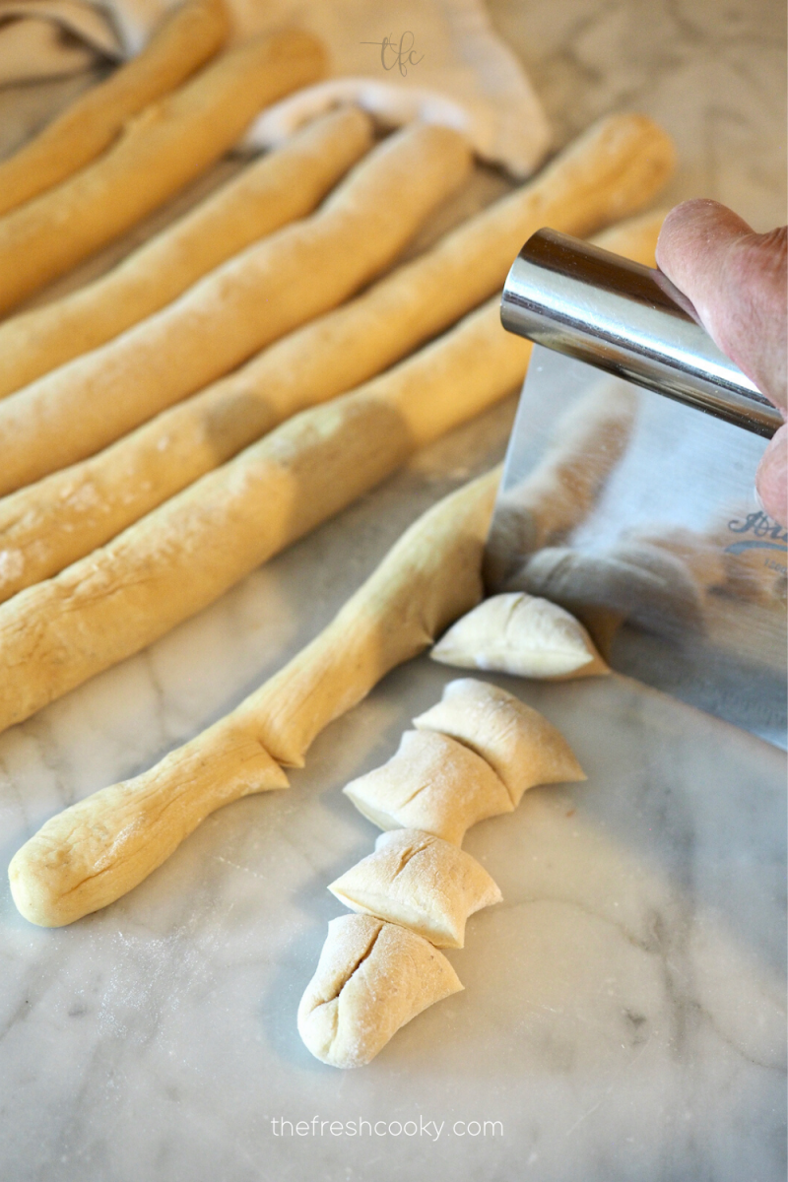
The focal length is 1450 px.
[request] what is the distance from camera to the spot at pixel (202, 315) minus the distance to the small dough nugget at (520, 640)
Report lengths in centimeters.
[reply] 5.2cm
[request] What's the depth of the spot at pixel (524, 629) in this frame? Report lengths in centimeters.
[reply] 28.3cm
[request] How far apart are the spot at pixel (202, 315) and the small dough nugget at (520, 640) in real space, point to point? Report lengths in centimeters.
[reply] 11.4cm
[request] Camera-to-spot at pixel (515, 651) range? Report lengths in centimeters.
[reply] 28.4cm
